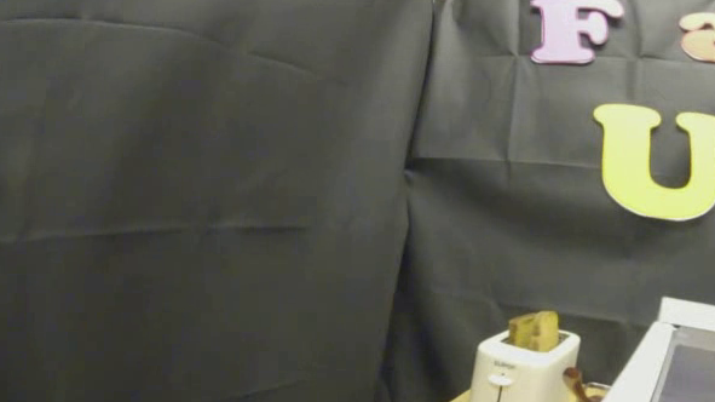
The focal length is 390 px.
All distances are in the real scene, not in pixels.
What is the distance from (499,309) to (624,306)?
33.7 centimetres

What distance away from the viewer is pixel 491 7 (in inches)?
46.69

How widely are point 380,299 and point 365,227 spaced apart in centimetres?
23.0

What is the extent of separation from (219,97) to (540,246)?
0.846 m

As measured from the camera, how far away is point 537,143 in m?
0.962

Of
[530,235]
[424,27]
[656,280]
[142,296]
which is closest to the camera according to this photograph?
[142,296]

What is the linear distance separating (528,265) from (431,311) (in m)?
0.324

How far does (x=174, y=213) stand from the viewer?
65.0 cm

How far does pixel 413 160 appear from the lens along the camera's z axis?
3.868ft

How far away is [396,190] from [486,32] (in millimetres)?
708

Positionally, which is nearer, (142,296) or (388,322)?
(142,296)

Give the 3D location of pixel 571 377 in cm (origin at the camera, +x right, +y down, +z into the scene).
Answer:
(29.6, 27.0, 42.3)

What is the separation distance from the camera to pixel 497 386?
0.503 metres

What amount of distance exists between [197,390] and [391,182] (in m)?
0.755

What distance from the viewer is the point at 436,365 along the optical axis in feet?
3.329

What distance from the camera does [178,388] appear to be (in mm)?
600

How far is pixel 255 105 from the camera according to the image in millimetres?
775

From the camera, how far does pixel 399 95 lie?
1.095 meters

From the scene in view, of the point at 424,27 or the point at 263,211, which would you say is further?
the point at 424,27

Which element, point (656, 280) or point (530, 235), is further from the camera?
point (530, 235)

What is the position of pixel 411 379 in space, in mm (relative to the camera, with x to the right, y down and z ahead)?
(151, 606, 1037)

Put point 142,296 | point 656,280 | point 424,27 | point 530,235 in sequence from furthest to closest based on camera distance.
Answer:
point 424,27
point 530,235
point 656,280
point 142,296

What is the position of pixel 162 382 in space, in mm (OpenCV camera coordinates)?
(-383, 342, 580)
